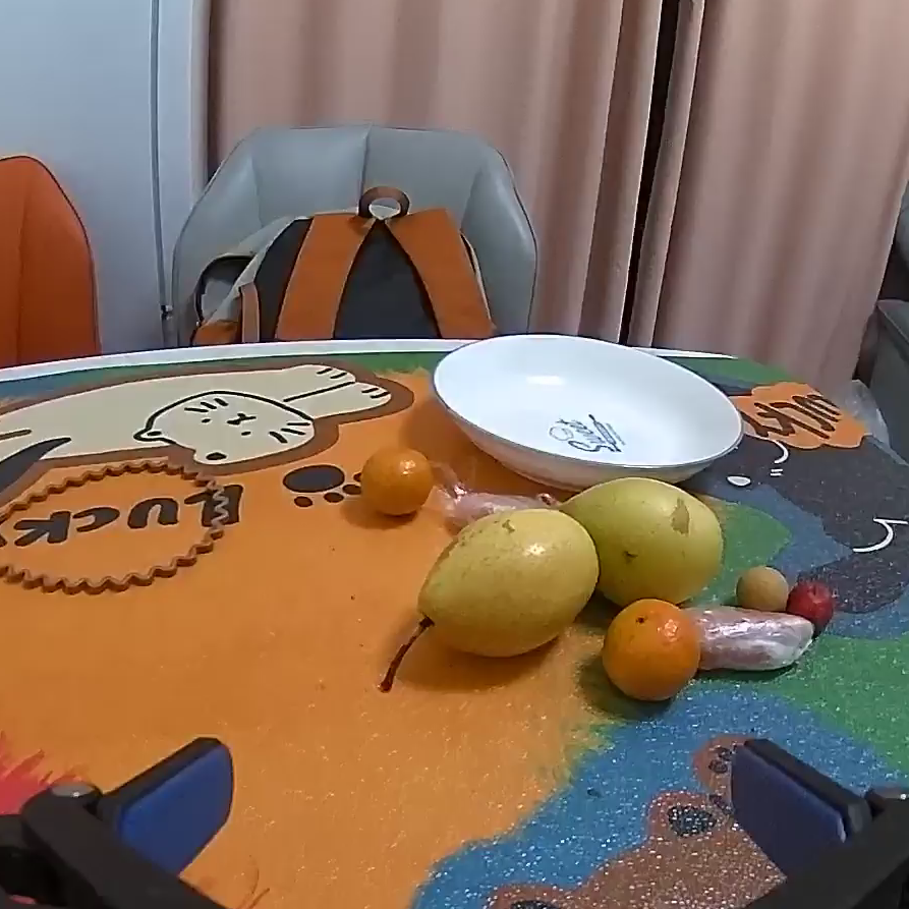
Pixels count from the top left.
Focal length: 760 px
The breadth of the small orange @ (648,656) is about 0.042 m.
From the lens, the small red fruit is about 0.367 m away.
